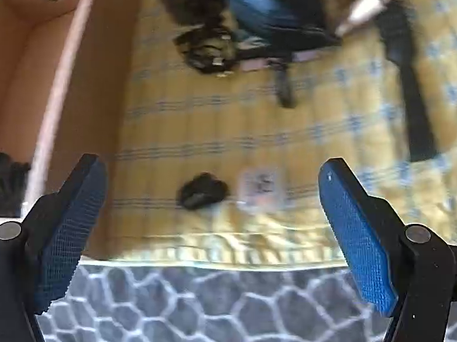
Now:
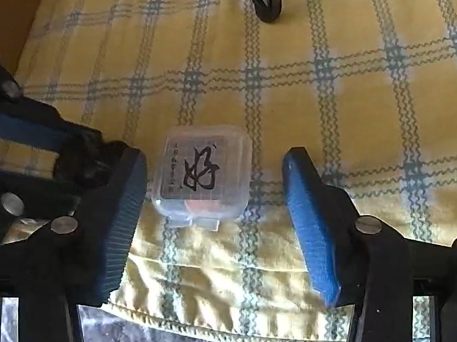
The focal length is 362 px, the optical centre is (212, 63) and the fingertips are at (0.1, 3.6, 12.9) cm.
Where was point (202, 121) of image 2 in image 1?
[257, 163]
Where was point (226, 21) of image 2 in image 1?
[262, 108]
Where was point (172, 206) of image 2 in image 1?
[247, 204]
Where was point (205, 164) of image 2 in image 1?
[266, 181]
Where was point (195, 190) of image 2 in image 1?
[262, 193]
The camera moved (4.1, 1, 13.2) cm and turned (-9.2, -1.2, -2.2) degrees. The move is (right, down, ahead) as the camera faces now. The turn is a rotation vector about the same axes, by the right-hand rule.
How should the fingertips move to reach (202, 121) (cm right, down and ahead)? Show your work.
In image 1: (257, 163)
Lens distortion: small
Corrected for the turn = (257, 163) rotated by (9.2, 1.2, 2.2) degrees = (261, 105)
Shift in x = 261 - 202 = 59 px
Pixels from centre = 261 - 212 = 49 px
Depth = (focal length * move right - pixels from centre * move ahead) / shift = (362 * 4.1 - 49 * 13.2) / 59 = (1484.2 - 646.8) / 59 = 837.4 / 59 = 14.2 cm
Right of the camera = (x - centre x) * depth / focal length = (202 - 212) * 14.2 / 362 = -0.4 cm
Down from the camera = (y - centre y) * depth / focal length = (121 - 63) * 14.2 / 362 = 2.3 cm
Offset = (right, down, depth) - fingertips = (-0.4, 2.3, 14.2) - (0.1, 3.6, 12.9) = (-0.5, -1.3, 1.3) cm
Between the fingers? maybe
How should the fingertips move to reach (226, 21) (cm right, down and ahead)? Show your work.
In image 1: (262, 108)
Lens distortion: small
Corrected for the turn = (262, 108) rotated by (9.2, 1.2, 2.2) degrees = (269, 52)
Shift in x = 269 - 226 = 43 px
Pixels from centre = 269 - 212 = 57 px
Depth = (focal length * move right - pixels from centre * move ahead) / shift = (362 * 4.1 - 57 * 13.2) / 43 = (1484.2 - 752.4) / 43 = 731.8 / 43 = 17.0 cm
Right of the camera = (x - centre x) * depth / focal length = (226 - 212) * 17.0 / 362 = 0.7 cm
Down from the camera = (y - centre y) * depth / focal length = (21 - 63) * 17.0 / 362 = -2.0 cm
Offset = (right, down, depth) - fingertips = (0.7, -2.0, 17.0) - (0.1, 3.6, 12.9) = (0.6, -5.6, 4.1) cm
Between the fingers? no
